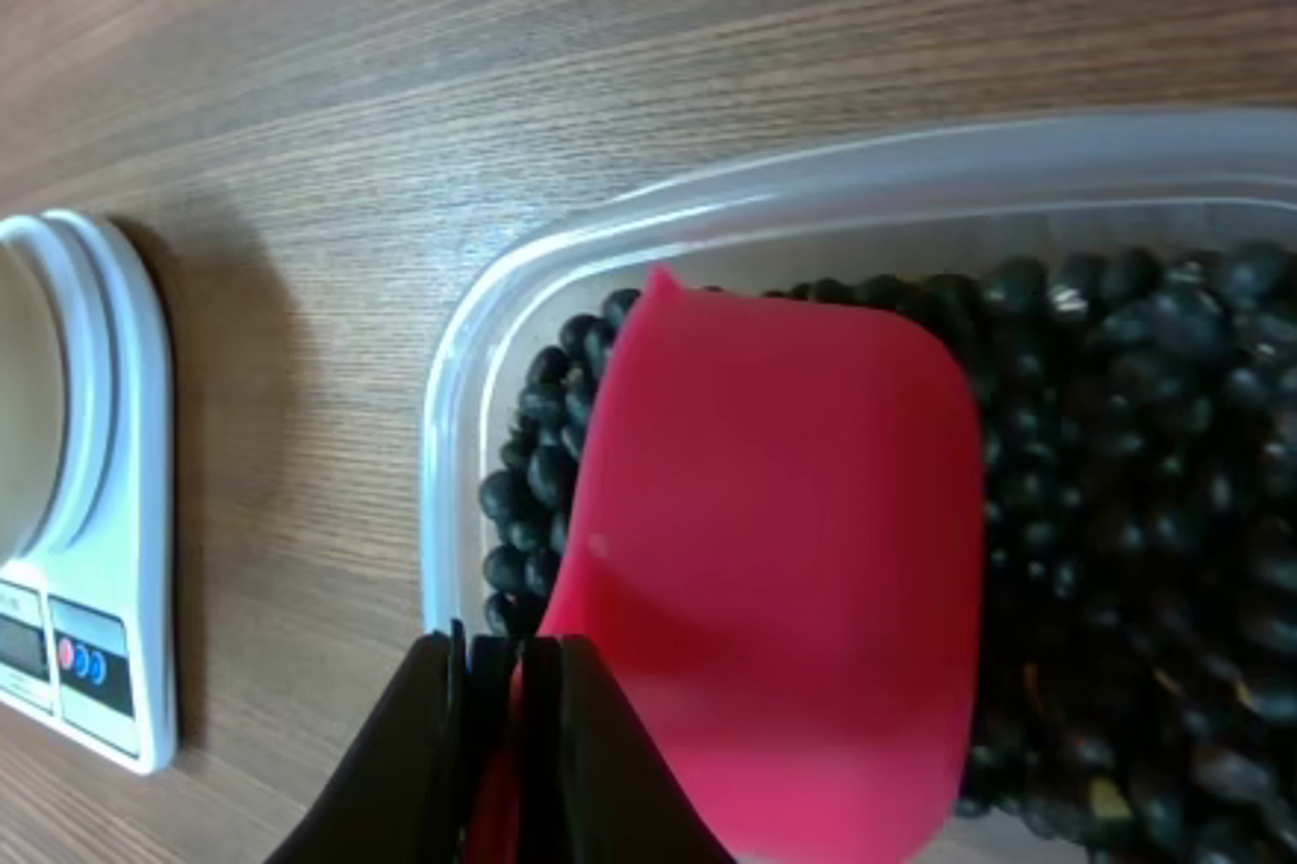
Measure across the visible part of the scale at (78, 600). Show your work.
True span: about 21.5 cm
Opposite edges: (72, 213), (77, 741)
Apparent span = sqrt((77 - 72)^2 + (741 - 213)^2) = 528 px
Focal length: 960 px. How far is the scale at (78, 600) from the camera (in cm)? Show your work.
Depth = focal length * true span / apparent span = 960 * 21.5 / 528 = 39.1 cm
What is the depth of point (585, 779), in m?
0.064
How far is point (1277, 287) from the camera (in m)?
0.121
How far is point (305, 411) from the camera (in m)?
0.322
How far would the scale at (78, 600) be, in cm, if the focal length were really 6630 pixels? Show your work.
Depth = focal length * true span / apparent span = 6630 * 21.5 / 528 = 270.0 cm
